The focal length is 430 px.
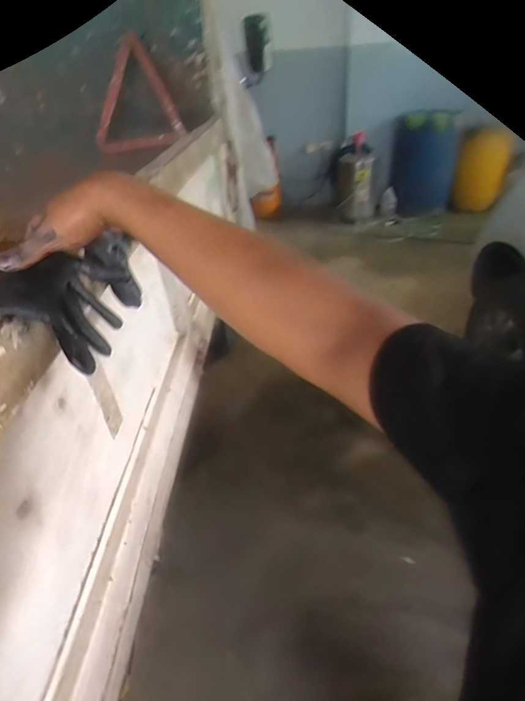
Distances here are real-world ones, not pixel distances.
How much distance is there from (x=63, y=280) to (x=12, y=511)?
22.7cm

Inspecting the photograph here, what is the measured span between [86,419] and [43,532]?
150 millimetres

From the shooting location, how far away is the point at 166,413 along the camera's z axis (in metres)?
0.784

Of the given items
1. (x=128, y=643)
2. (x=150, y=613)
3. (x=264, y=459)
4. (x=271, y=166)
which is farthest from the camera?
(x=271, y=166)

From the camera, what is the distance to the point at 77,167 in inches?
67.40

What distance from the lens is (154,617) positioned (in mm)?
1478

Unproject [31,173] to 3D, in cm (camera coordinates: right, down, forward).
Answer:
(-95.5, -73.0, 177.8)

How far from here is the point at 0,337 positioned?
0.346 meters

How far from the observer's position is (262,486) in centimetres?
228.7

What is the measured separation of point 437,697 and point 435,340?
4.548ft

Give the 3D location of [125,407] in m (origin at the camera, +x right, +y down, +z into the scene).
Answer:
(-0.218, 0.091, 0.682)

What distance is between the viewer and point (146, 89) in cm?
154.9

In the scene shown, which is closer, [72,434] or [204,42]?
[72,434]

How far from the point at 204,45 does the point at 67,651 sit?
1.779 metres

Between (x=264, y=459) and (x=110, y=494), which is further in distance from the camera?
(x=264, y=459)

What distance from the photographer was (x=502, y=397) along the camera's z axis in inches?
9.50

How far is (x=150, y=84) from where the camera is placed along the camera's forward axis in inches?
60.67

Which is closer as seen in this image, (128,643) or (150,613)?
(128,643)

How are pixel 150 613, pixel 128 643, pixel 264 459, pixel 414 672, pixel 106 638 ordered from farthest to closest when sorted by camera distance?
pixel 264 459
pixel 150 613
pixel 414 672
pixel 128 643
pixel 106 638

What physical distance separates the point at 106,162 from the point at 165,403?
124.8 cm

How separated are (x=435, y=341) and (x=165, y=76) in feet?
5.544

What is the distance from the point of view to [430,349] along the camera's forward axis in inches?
11.14

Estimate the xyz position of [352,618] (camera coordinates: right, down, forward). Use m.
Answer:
(0.294, 0.873, 1.402)
